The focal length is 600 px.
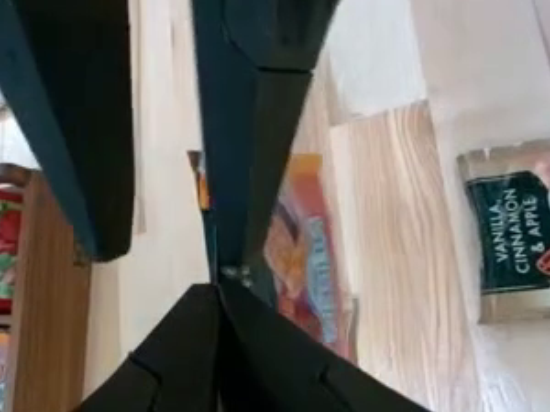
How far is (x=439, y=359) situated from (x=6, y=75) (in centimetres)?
19.0

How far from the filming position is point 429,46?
0.27 metres

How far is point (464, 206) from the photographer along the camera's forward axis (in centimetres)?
24.4

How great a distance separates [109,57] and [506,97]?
175mm

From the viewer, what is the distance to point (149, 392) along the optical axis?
2.52 inches

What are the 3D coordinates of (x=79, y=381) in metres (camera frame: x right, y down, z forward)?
(-0.108, 0.098, 0.316)

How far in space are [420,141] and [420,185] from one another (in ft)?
0.06

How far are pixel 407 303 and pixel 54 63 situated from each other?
0.18m

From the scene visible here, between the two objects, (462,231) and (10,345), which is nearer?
(462,231)

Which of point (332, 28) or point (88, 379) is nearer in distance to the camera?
point (332, 28)

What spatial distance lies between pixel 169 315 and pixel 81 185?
0.116 ft

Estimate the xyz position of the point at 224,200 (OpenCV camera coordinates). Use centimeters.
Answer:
(-0.9, -0.1, 10.1)

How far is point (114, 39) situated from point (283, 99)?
1.83 inches

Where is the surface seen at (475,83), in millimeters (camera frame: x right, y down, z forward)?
(77, -49, 254)

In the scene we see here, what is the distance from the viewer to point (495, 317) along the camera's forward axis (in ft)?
0.75

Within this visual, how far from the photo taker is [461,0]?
0.27 meters

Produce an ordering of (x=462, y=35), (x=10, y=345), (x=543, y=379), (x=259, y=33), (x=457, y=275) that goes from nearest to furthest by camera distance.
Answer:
(x=259, y=33)
(x=543, y=379)
(x=457, y=275)
(x=462, y=35)
(x=10, y=345)

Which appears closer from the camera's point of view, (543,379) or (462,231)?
(543,379)

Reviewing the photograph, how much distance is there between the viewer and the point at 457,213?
0.24m

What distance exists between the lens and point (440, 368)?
23.6 cm

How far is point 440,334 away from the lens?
0.24 m

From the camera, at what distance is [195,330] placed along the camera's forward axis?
83mm

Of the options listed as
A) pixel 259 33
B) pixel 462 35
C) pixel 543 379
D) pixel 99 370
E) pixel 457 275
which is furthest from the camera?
pixel 99 370
